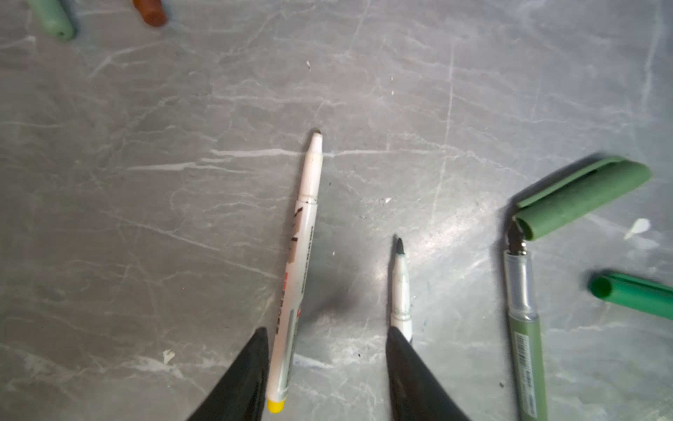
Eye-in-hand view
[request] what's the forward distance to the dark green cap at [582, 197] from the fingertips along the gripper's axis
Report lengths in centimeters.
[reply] about 3.4 cm
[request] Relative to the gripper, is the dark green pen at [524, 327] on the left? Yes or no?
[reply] no
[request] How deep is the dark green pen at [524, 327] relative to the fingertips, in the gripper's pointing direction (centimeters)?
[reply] about 1.4 cm
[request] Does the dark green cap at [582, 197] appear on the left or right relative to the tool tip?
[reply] right
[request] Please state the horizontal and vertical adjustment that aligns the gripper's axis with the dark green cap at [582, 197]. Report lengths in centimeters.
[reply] right 11.4 cm, then up 4.4 cm
